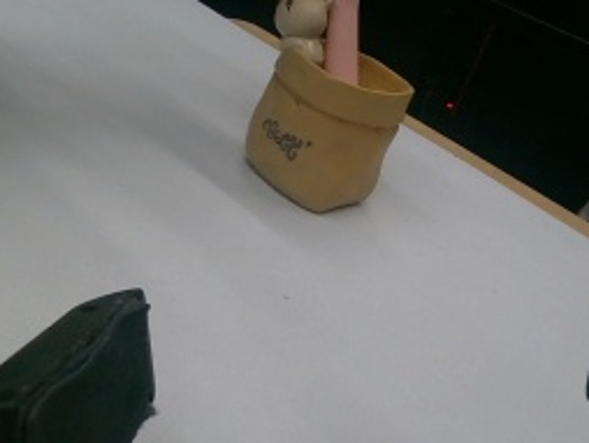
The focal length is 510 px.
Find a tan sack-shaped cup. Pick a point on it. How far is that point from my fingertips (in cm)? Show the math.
Where the fingertips would meet: at (368, 307), depth ≈ 11.2 cm
Tan sack-shaped cup: at (323, 121), depth ≈ 26.4 cm
Ahead = object depth - fingertip depth = 26.4 - 11.2 = 15.2 cm
Right of the fingertips ≈ -1.1 cm
Down from the fingertips ≈ -8.8 cm
Total distance = √(ahead² + right² + down²) = √(15.2² + (-1.1)² + (-8.8)²) = 17.6 cm
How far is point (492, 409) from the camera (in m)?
0.21
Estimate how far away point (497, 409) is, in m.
0.22
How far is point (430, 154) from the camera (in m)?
0.44
